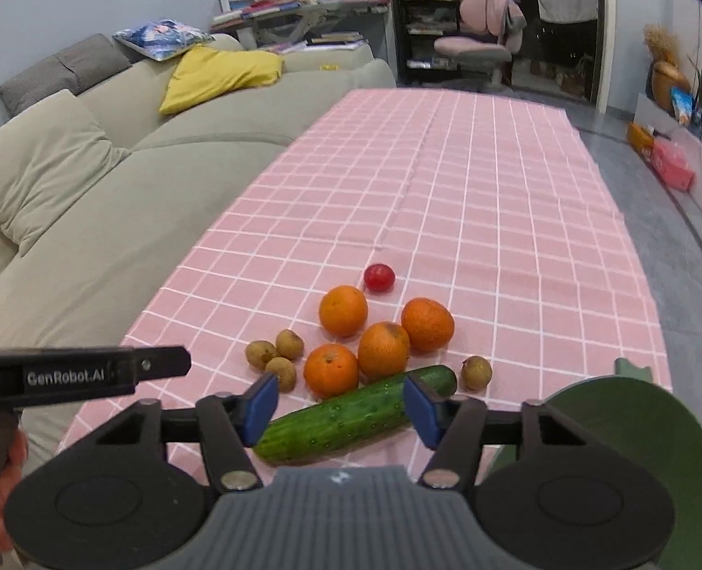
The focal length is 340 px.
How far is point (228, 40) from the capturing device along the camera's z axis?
127.9cm

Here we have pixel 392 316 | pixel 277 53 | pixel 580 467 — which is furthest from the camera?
pixel 277 53

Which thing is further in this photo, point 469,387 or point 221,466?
point 469,387

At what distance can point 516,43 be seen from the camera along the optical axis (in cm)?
154.9

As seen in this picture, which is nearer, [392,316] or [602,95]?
[392,316]

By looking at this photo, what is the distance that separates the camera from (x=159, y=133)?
35.04 inches

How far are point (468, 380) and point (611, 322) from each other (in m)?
0.185

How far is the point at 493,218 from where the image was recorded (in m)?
0.410

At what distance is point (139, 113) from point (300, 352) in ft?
3.780

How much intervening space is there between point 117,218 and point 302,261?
0.421 m

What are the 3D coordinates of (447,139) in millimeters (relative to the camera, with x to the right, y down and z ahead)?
(181, -273, 589)

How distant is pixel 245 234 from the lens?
17.40 inches

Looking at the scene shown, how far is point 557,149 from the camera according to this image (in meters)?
0.552

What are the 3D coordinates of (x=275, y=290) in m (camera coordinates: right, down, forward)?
(-0.080, 0.006, 0.362)

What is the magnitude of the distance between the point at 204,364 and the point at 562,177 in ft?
1.909

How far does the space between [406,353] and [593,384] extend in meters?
0.141

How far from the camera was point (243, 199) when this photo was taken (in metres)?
0.509

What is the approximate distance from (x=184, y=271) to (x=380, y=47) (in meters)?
2.601

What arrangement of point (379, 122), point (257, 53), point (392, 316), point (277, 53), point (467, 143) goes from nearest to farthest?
point (392, 316) → point (467, 143) → point (379, 122) → point (257, 53) → point (277, 53)

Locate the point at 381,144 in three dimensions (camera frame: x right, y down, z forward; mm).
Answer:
(57, -257, 593)

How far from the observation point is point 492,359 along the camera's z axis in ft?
0.905

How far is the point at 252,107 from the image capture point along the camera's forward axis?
34.06 inches
